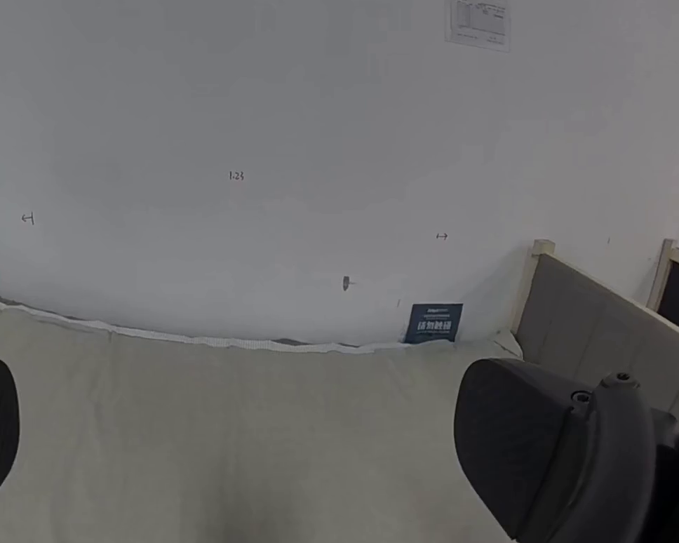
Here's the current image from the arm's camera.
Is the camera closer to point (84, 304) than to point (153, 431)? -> nope
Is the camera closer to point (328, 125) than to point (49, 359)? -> nope
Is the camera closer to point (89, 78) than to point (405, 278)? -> yep
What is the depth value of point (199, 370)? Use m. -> I'd estimate 0.932 m.
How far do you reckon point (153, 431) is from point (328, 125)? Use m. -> Roughly 0.840 m in a straight line.
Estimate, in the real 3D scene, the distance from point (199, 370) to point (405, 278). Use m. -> roughly 0.640 m
